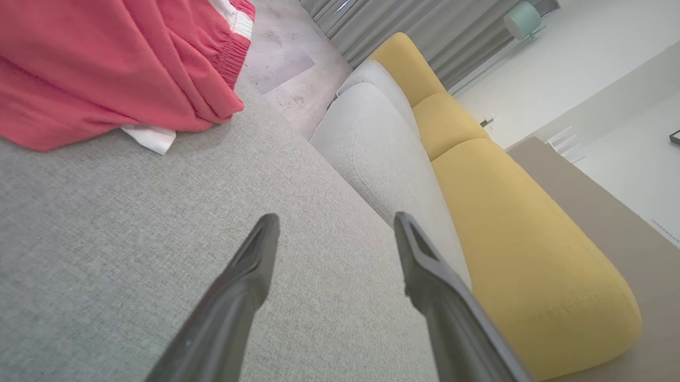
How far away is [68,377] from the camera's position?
10.6 cm

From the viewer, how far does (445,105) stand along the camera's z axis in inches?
87.32

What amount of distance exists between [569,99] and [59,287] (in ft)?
7.591

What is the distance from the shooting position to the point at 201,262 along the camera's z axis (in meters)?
0.174

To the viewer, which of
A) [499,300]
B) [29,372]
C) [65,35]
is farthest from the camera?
[499,300]

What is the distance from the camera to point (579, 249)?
781 mm

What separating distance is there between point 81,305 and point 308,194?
212 millimetres

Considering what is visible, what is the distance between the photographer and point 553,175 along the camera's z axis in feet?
4.708

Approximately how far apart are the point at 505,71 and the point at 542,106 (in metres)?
1.033

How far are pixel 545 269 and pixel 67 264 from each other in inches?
37.93

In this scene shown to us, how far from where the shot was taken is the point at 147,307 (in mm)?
140

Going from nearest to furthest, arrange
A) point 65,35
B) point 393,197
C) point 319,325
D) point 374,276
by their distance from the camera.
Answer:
point 65,35 → point 319,325 → point 374,276 → point 393,197

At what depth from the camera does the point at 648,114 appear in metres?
1.584

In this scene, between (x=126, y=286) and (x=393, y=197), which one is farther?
(x=393, y=197)

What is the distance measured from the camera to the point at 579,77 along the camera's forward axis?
1855 mm

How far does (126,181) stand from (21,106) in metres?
0.058

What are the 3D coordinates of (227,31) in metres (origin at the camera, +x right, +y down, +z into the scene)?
(-0.078, -0.112, 0.201)

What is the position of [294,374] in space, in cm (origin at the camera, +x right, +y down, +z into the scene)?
(-2.9, 11.8, 18.0)

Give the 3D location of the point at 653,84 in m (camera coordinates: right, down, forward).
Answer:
(1.734, -0.590, 1.544)

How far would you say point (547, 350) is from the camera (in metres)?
0.741

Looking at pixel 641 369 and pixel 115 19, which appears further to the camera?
pixel 641 369

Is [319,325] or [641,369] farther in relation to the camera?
[641,369]

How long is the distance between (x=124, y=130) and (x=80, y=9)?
6.8 centimetres
